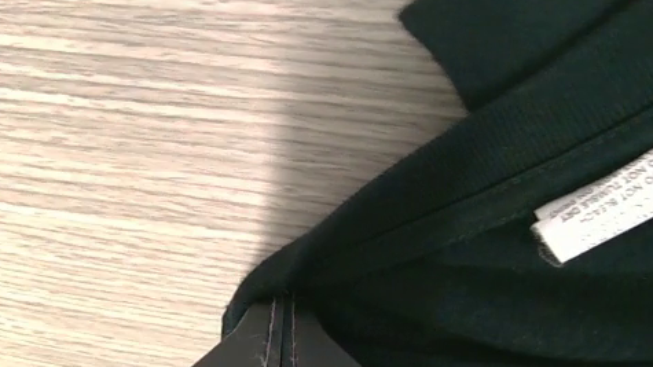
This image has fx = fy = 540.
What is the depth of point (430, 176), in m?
0.12
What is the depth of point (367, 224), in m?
0.13
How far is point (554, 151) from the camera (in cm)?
11.9
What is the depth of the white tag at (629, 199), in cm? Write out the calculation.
Actual size ≈ 1.3 cm
Edge pixels: (616, 172), (641, 222)
Size in pixels = √((641 - 616)² + (222 - 172)²) = 56 px
Distance = focal length × actual size / size in pixels = 540 × 1.3 / 56 = 12.5 cm
